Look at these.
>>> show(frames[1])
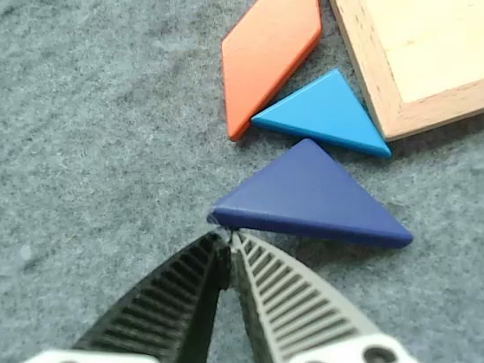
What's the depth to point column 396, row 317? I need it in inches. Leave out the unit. 5.1
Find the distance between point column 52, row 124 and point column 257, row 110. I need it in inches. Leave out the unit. 3.2
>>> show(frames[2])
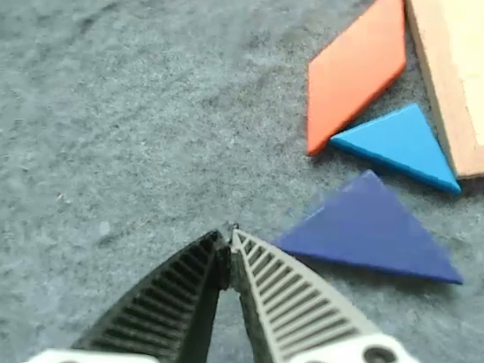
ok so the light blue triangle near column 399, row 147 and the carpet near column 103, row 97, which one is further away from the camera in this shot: carpet
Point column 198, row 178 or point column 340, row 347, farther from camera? point column 198, row 178
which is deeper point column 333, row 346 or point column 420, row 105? point column 420, row 105
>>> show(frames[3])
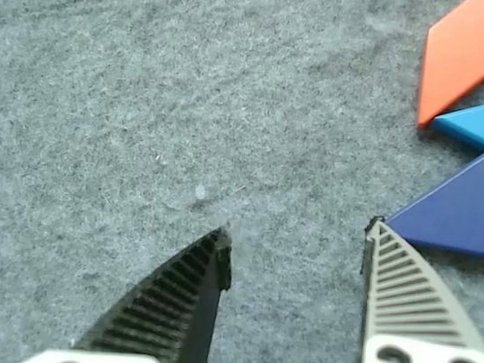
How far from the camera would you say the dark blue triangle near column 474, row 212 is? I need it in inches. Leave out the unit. 4.9
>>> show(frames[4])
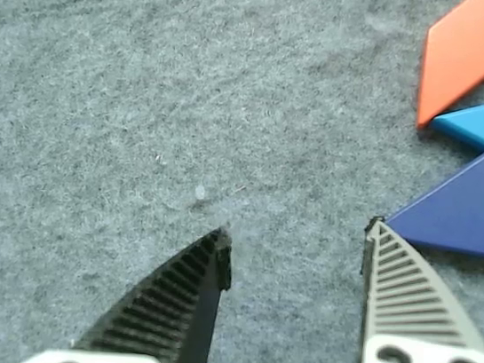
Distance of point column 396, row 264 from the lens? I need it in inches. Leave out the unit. 3.8
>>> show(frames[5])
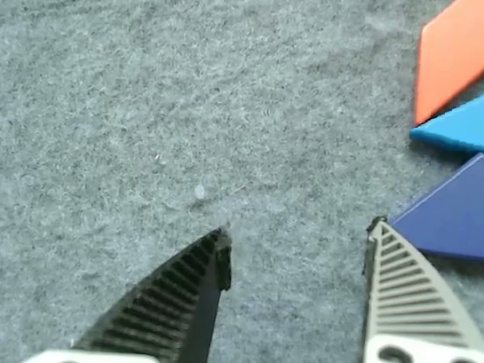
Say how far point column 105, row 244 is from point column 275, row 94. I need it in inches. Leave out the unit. 3.7
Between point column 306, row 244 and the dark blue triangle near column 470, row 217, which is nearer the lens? dark blue triangle near column 470, row 217
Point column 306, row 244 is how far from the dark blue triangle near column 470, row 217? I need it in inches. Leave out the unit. 2.1
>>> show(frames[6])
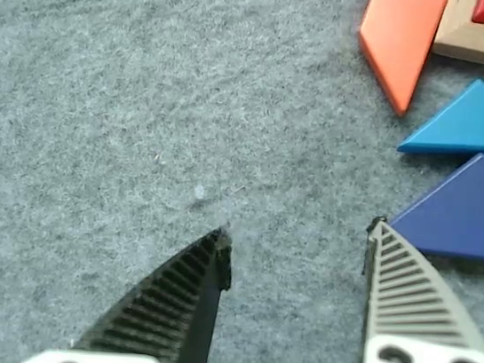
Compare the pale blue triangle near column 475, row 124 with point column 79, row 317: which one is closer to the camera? pale blue triangle near column 475, row 124
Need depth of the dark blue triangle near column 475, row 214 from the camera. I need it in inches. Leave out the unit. 4.9
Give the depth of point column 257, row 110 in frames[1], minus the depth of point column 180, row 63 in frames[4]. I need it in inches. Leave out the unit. -1.4
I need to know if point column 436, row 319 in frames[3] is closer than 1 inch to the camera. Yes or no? no
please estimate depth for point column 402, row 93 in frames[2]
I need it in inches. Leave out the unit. 6.0
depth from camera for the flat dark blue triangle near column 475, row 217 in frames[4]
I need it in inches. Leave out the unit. 4.8
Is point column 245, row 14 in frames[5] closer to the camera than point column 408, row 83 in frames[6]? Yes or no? no
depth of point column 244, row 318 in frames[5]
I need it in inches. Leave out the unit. 5.9
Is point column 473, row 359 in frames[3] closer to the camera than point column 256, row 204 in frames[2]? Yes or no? yes
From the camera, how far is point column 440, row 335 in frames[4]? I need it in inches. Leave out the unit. 3.0
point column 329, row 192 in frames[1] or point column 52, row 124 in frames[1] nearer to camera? point column 329, row 192 in frames[1]
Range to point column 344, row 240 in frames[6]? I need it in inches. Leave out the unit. 5.7
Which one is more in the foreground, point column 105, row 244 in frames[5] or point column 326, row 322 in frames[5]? point column 326, row 322 in frames[5]
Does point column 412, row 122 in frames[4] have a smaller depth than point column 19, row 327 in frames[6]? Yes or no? yes
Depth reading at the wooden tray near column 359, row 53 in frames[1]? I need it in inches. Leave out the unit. 5.3
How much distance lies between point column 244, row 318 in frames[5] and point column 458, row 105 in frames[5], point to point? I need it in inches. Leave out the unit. 4.3
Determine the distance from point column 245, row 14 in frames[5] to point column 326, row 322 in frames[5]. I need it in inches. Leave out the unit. 5.0
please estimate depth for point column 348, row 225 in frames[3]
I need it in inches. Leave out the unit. 5.7
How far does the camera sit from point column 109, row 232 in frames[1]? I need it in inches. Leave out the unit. 5.9
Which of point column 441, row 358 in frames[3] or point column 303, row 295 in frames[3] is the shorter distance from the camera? point column 441, row 358 in frames[3]
